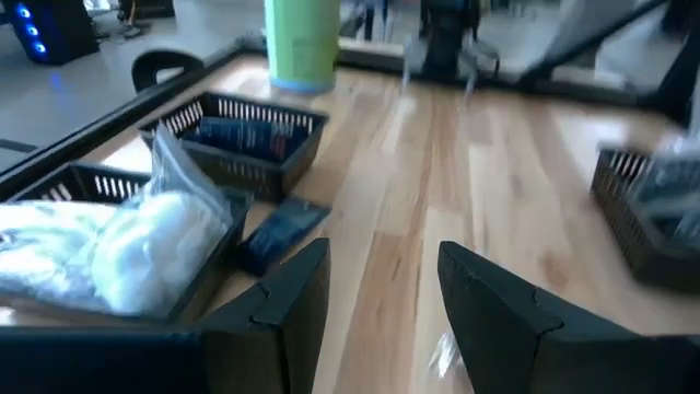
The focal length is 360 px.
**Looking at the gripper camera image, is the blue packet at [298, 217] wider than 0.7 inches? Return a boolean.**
true

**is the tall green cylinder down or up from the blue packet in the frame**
up

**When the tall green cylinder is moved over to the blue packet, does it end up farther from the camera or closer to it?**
closer

